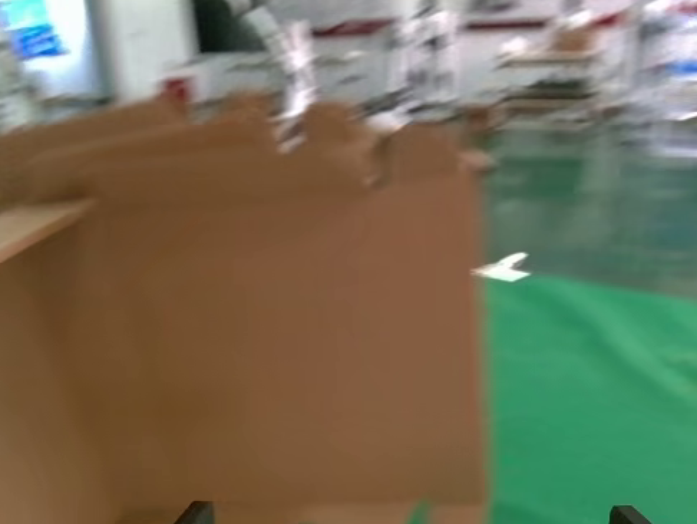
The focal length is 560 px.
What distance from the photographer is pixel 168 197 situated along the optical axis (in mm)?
418

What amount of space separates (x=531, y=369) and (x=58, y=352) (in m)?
0.606

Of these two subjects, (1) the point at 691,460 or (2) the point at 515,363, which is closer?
(1) the point at 691,460

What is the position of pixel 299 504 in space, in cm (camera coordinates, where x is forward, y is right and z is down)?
(52.0, -4.6, 22.7)

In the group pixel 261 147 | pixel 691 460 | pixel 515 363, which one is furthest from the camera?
pixel 515 363

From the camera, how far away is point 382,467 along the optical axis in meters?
0.493

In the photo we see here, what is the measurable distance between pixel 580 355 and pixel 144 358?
0.650m

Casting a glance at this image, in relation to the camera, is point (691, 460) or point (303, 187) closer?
point (303, 187)

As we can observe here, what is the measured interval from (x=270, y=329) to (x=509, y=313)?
66.1 cm

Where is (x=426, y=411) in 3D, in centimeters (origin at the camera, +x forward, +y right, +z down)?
(46.7, 6.6, 12.6)

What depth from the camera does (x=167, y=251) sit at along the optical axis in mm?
434

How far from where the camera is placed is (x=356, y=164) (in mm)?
390

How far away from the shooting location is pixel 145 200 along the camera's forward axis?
42.1cm

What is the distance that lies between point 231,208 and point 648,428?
0.566m

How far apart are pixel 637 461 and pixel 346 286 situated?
0.414 meters

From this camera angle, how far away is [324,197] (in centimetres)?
40.4

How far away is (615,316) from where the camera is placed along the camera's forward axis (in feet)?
3.265

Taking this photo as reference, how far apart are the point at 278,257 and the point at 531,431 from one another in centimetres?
40.3

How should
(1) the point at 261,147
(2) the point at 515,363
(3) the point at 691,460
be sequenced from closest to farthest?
(1) the point at 261,147 < (3) the point at 691,460 < (2) the point at 515,363

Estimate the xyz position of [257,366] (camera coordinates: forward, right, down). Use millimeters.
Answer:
(467, -75, 87)

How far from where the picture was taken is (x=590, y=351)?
2.810 ft

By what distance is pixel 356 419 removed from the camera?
1.567ft

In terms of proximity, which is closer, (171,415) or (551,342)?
(171,415)
